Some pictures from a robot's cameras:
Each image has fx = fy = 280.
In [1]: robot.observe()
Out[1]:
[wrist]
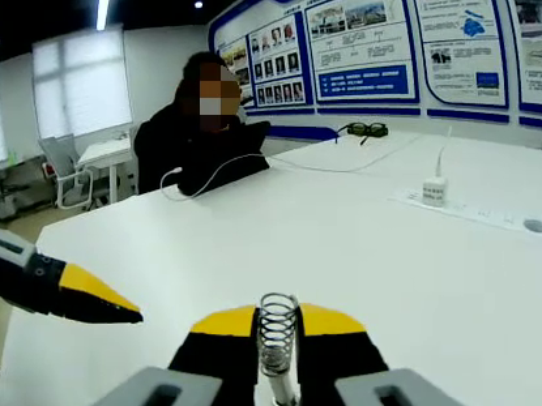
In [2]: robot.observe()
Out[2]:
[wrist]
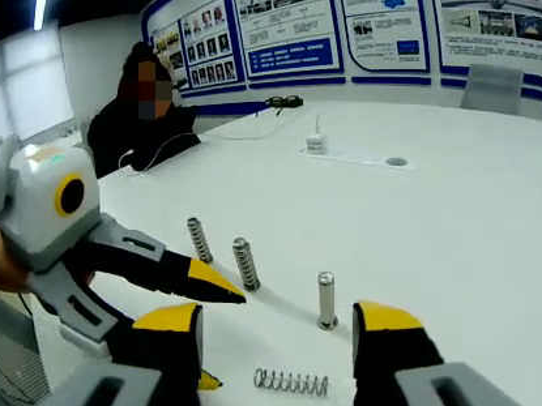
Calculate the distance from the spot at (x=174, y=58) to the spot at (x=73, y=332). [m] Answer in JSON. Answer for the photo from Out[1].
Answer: {"result_m": 4.89}
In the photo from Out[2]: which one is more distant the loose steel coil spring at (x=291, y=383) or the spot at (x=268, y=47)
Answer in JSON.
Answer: {"result": "spot at (x=268, y=47)"}
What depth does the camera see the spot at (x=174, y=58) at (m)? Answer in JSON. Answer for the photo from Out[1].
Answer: {"result_m": 4.06}
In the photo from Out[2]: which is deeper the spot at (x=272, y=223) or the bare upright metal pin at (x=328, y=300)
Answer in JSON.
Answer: {"result": "spot at (x=272, y=223)"}
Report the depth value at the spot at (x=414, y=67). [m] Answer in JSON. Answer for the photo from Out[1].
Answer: {"result_m": 1.77}
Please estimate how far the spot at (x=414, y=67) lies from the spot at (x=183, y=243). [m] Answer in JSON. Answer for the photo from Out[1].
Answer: {"result_m": 2.19}
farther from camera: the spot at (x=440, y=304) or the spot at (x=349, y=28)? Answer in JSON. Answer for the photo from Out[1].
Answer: {"result": "spot at (x=349, y=28)"}
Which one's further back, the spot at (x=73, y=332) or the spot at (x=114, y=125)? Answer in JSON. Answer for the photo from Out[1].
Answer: {"result": "spot at (x=114, y=125)"}
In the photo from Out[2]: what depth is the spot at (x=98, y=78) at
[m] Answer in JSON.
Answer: {"result_m": 3.60}
